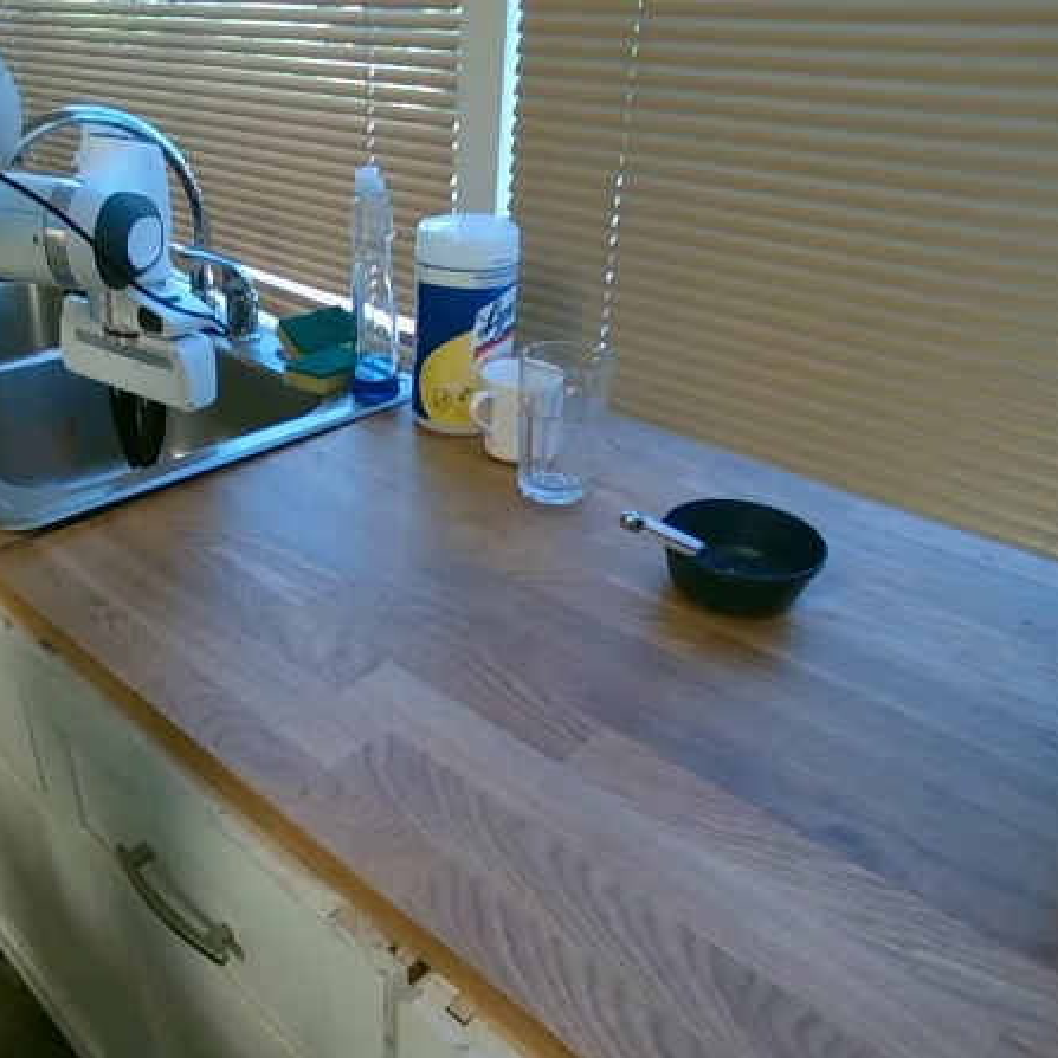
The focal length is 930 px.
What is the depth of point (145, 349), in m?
0.959
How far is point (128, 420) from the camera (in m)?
1.026
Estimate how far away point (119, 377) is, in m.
0.995
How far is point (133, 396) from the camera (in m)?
1.019
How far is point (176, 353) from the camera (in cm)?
92.3
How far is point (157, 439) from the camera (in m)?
1.039
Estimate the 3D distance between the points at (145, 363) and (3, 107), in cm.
37.6
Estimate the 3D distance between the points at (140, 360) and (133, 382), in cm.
2.9
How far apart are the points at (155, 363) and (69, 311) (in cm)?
12.8
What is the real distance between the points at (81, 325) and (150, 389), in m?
0.111
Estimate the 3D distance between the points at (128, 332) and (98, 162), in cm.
17.0
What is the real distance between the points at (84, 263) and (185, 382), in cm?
15.9
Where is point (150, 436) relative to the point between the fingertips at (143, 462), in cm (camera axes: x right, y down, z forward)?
1.7, -2.5, -3.3
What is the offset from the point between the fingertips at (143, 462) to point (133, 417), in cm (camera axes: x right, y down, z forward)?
-0.2, -4.6, -3.0
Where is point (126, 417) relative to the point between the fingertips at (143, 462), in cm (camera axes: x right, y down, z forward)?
-0.9, -4.6, -3.3
